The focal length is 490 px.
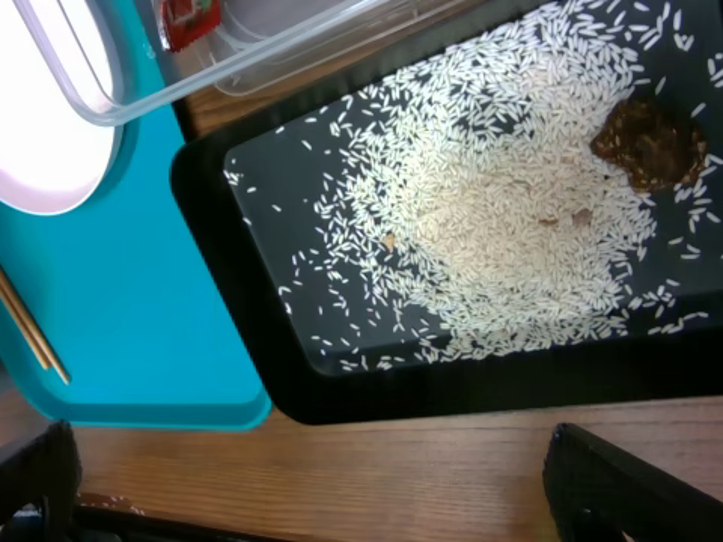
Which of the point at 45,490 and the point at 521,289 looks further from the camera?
the point at 521,289

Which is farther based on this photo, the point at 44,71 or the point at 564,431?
the point at 44,71

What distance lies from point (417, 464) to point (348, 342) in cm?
10.2

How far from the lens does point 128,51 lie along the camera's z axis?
276mm

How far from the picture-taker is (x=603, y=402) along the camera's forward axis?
252 millimetres

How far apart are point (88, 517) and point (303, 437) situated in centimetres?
32.8

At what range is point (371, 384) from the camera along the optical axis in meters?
0.322

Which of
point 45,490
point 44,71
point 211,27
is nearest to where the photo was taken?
point 45,490

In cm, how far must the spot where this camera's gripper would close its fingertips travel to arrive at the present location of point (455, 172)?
19.1

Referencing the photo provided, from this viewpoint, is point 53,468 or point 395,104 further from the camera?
point 395,104

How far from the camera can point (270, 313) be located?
0.323m

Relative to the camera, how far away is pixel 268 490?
408mm

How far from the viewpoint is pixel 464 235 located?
268mm

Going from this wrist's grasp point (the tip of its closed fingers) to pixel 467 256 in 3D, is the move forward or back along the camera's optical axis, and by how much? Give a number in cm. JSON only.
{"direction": "forward", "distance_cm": 17.8}

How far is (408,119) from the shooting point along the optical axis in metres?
0.252

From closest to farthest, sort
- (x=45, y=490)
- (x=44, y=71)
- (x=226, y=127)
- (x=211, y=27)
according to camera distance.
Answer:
(x=45, y=490), (x=211, y=27), (x=226, y=127), (x=44, y=71)

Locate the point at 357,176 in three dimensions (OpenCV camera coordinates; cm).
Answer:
(-0.3, -5.2, 27.3)

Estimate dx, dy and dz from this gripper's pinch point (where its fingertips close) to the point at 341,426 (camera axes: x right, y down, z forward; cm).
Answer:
(-0.5, 7.8, 26.0)

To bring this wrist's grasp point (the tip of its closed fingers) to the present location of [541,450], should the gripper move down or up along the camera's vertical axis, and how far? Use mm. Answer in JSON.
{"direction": "down", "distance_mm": 75}

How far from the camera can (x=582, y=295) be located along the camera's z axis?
0.863 ft

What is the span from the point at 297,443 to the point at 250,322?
0.398 ft

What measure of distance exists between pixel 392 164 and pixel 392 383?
0.139 meters

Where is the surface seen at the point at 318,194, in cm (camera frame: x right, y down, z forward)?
(-2.6, -4.4, 28.5)

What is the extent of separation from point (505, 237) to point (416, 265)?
0.051 meters

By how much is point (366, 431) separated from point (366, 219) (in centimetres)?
15.8

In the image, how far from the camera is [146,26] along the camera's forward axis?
0.264 metres

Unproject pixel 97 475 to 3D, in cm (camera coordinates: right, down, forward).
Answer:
(-28.1, 21.8, 49.2)
